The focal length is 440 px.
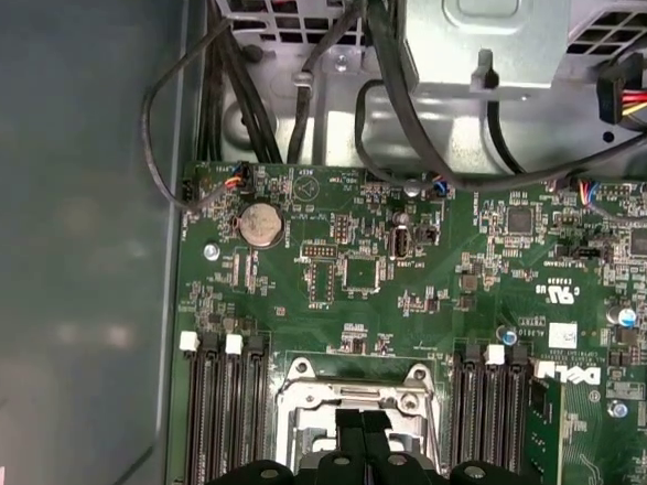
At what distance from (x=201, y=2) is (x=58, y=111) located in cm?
12.3

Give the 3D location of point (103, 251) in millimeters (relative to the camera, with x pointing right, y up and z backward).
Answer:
(-76, -3, -150)

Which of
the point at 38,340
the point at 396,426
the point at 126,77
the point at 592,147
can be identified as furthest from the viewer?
the point at 592,147

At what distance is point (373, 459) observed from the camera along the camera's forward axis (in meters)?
0.107

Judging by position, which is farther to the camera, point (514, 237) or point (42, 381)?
point (514, 237)

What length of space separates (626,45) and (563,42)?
11.0 centimetres

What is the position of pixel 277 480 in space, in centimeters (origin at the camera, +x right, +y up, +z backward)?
(-1.0, -5.2, -9.5)

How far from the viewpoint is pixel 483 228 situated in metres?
0.206

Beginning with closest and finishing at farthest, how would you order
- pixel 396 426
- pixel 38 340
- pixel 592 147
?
pixel 38 340 < pixel 396 426 < pixel 592 147

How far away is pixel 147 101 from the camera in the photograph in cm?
17.3

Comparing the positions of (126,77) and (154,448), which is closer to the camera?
(126,77)

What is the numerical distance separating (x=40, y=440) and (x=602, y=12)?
0.253 meters

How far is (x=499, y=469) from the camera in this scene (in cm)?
9.8

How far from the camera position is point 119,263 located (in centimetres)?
16.3

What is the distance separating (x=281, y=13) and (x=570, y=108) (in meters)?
0.151

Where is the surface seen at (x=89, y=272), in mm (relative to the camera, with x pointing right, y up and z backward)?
(-77, -10, -143)

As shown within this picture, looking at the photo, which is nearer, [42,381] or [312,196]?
[42,381]

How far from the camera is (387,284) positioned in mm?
207

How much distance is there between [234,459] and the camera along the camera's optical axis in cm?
20.5

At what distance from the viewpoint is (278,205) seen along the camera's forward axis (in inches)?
8.31

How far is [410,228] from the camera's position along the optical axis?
20.7 centimetres

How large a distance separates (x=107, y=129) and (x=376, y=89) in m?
0.131

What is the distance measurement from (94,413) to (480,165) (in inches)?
7.87
